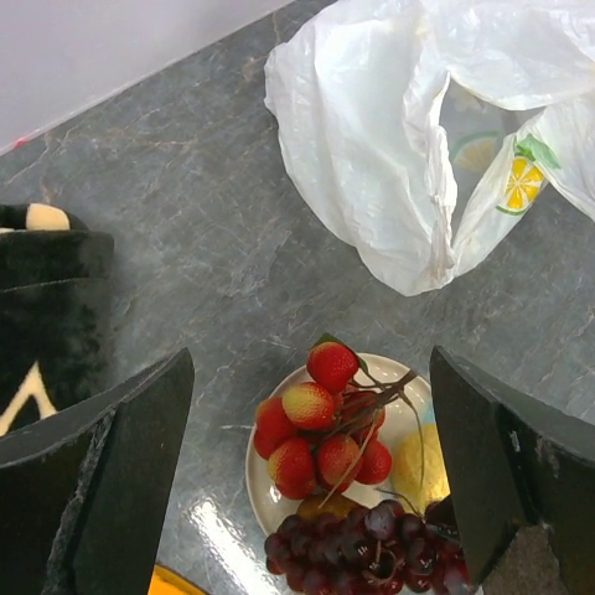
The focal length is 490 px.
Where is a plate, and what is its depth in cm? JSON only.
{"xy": [272, 507], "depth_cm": 44.2}
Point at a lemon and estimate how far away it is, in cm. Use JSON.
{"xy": [405, 471], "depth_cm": 41.6}
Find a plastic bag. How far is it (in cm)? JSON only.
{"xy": [428, 114], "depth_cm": 32.1}
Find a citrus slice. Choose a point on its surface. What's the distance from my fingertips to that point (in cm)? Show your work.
Where the fingertips would meet: at (310, 360), depth ≈ 14.9 cm
Citrus slice: at (524, 185), depth ≈ 47.8 cm
Ahead = object depth − fingertip depth = 47.8 − 14.9 = 32.9 cm
Right of the fingertips ≈ 20.8 cm
Down from the fingertips ≈ -13.1 cm
Straight-line distance = √(ahead² + right² + down²) = √(32.9² + 20.8² + (-13.1)²) = 41.1 cm
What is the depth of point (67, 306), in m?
0.401
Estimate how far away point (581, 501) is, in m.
0.065
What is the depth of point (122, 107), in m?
0.540
